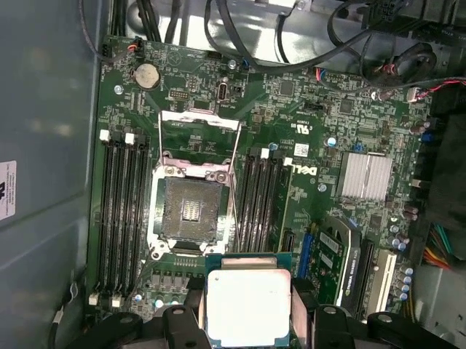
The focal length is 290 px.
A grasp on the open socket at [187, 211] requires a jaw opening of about 7.4 cm.
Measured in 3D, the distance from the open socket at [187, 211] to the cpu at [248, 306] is 13.8 cm.
